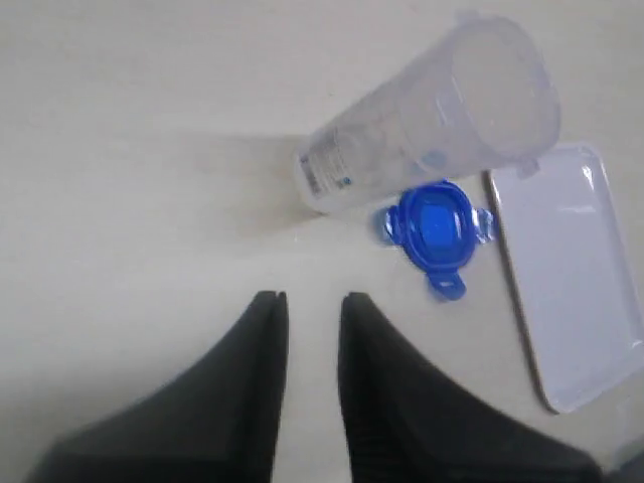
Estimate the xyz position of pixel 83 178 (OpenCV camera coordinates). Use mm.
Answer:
(-144, -25, 302)

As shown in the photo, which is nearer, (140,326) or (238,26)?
(140,326)

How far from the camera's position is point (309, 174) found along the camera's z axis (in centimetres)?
37.0

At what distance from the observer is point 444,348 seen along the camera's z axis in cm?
40.8

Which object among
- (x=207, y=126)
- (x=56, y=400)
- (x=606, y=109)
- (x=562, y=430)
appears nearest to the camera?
(x=56, y=400)

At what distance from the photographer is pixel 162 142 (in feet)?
1.090

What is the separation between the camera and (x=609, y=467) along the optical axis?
47.2 cm

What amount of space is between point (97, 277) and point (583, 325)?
448mm

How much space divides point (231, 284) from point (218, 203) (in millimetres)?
56

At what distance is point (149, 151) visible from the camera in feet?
1.069

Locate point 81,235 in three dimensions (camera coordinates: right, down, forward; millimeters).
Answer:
(-141, 10, 295)

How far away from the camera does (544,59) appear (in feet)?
1.885

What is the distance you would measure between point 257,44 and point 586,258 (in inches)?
15.63

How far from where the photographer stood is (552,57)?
0.584 metres

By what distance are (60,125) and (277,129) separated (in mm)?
146

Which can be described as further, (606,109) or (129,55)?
(606,109)

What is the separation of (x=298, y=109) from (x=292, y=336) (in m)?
0.176

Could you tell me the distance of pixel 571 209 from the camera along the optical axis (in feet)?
1.742

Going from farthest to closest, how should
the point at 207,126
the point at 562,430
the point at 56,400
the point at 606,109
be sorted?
the point at 606,109
the point at 562,430
the point at 207,126
the point at 56,400

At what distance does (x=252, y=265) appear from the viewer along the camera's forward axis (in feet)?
1.119

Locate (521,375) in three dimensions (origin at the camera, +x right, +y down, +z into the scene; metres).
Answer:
(0.179, 0.139, 0.444)

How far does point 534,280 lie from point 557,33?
0.317 metres
